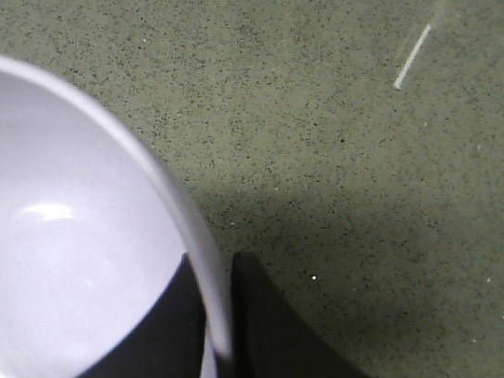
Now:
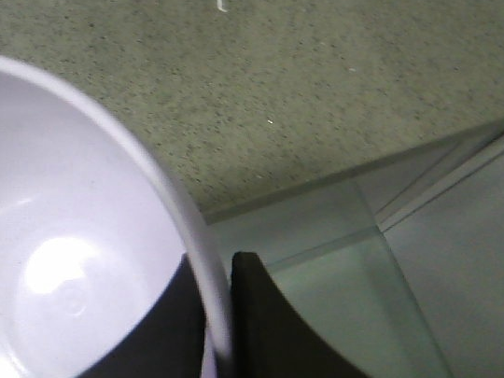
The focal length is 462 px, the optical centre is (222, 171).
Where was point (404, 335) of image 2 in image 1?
out of view
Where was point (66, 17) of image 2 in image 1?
[318, 127]
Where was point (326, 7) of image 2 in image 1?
out of view
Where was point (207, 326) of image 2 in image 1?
on the gripper
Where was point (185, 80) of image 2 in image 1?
[443, 242]
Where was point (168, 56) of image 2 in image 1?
[426, 206]
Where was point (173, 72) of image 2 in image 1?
[430, 227]
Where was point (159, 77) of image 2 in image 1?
[413, 229]
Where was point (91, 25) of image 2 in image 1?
[344, 145]
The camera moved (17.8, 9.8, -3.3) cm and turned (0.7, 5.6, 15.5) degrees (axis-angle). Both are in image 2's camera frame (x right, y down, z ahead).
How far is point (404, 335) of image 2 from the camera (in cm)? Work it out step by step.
Same point in image 1: out of view, so can't triangulate
Depth by eye ≈ 108.7 cm
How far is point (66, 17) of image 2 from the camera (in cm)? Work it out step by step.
Same point in image 1: (318, 127)
Lens distortion: small
With the camera's turn undone = (318, 127) rotated by (-0.7, -5.6, -15.5) degrees = (258, 116)
Parallax in x = 258 - 66 = 192 px
Pixels from centre = 258 - 222 = 36 px
Depth = (focal length * move right - pixels from centre * move ahead) / parallax = (462 * 17.8 - 36 * (-3.3)) / 192 = (8223.6 - (-118.8)) / 192 = 8342.4 / 192 = 43.4 cm
